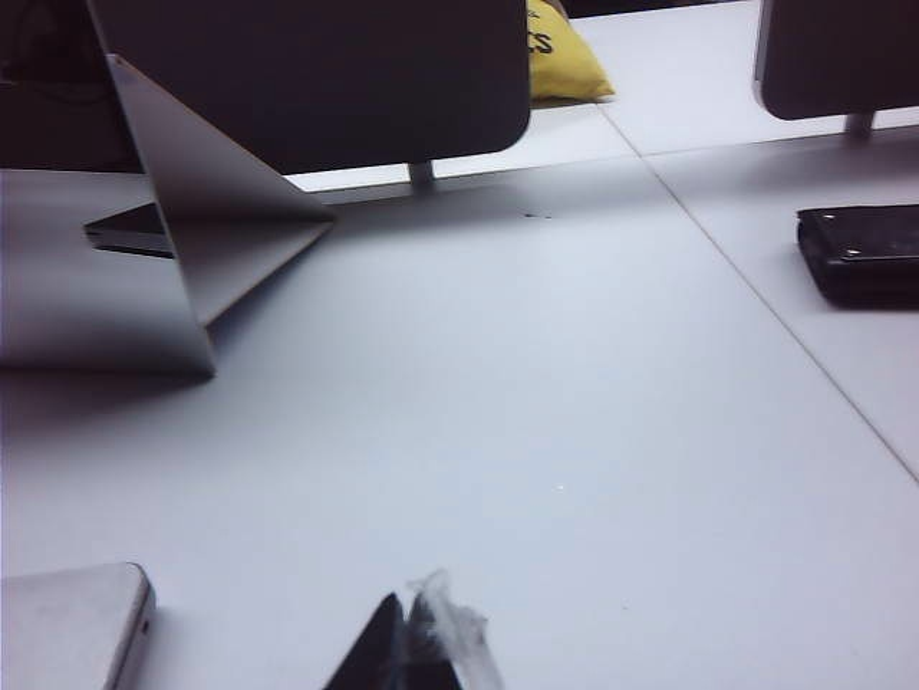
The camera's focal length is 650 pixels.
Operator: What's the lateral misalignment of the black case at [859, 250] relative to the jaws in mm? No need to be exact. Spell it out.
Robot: Right by two hundred thirty-one millimetres
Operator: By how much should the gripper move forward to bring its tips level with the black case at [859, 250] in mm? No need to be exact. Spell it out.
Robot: Two hundred ninety-eight millimetres
